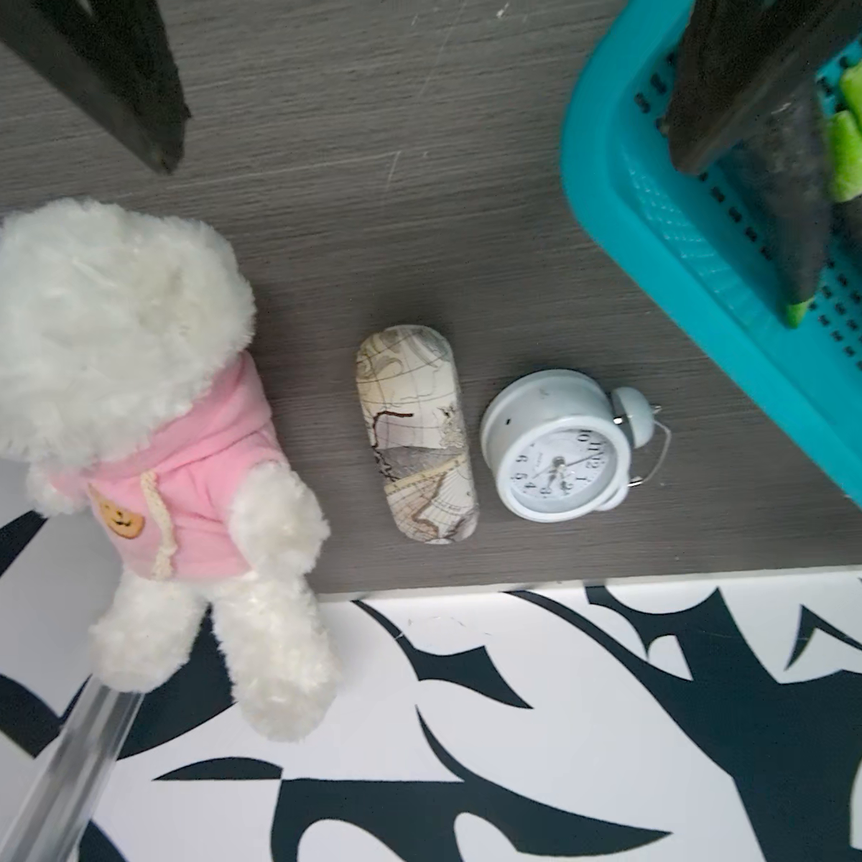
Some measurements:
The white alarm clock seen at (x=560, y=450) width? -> 3.7 inches
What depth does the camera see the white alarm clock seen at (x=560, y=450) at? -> 11.5 inches
